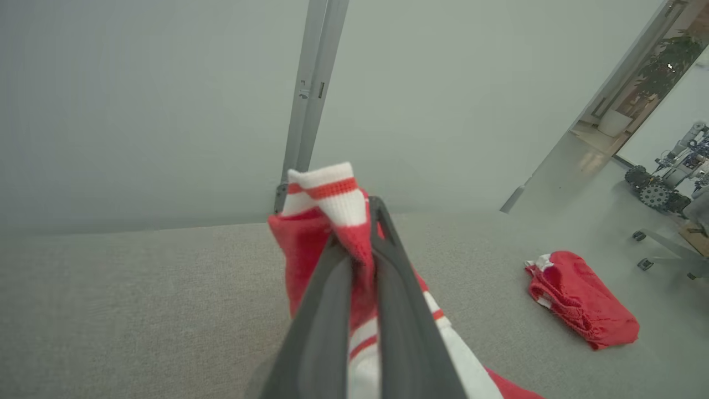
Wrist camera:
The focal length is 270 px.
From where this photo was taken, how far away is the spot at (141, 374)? Approximately 21.7 cm
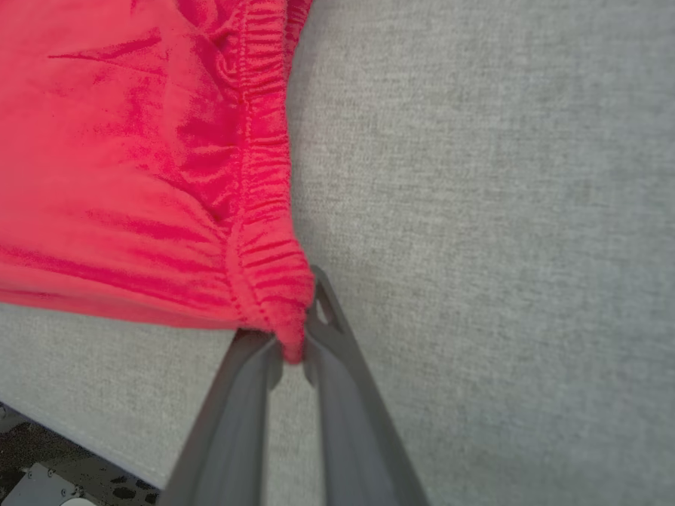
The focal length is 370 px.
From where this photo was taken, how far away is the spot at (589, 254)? Approximately 11.1 cm
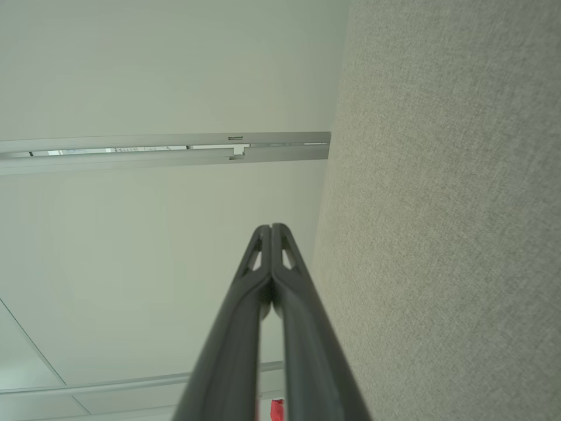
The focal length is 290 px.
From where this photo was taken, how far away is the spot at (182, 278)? Approximately 82.0 cm
